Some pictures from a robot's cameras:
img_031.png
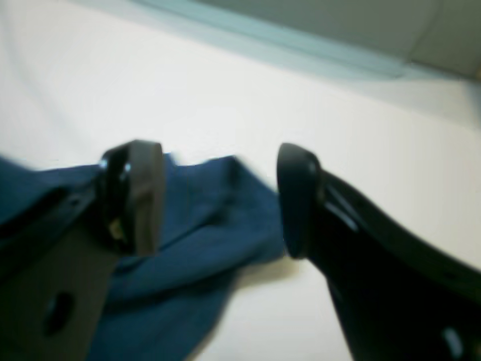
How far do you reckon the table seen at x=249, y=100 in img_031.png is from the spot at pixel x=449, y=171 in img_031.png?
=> The distance from the table seen at x=249, y=100 in img_031.png to the spot at pixel x=449, y=171 in img_031.png is 27.2cm.
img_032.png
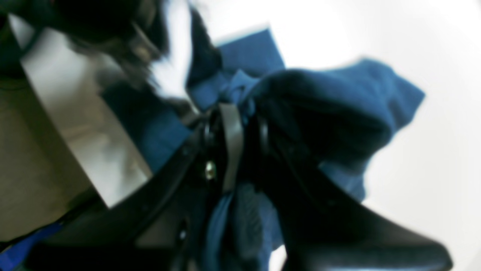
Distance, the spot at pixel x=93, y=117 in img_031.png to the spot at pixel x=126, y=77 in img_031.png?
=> Straight-line distance, the spot at pixel x=93, y=117 in img_031.png to the spot at pixel x=126, y=77 in img_031.png: 8.6cm.
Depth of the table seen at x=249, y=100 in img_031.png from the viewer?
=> The picture puts the table seen at x=249, y=100 in img_031.png at a depth of 38.8cm.
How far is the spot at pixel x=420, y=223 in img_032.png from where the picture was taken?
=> The spot at pixel x=420, y=223 in img_032.png sits 27.7cm from the camera.
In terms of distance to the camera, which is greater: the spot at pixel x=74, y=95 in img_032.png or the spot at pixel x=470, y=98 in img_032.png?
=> Of the spot at pixel x=74, y=95 in img_032.png and the spot at pixel x=470, y=98 in img_032.png, the more remote from the camera is the spot at pixel x=470, y=98 in img_032.png.
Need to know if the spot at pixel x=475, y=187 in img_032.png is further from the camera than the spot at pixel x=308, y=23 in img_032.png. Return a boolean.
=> True
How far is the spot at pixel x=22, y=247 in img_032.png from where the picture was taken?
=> The camera sees the spot at pixel x=22, y=247 in img_032.png at a depth of 26.4cm.
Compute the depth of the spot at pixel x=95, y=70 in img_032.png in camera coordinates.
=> The spot at pixel x=95, y=70 in img_032.png sits 18.9cm from the camera.
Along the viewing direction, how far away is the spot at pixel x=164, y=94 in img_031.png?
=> The spot at pixel x=164, y=94 in img_031.png sits 36.7cm from the camera.
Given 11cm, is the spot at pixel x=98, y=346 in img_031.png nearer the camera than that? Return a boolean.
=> False
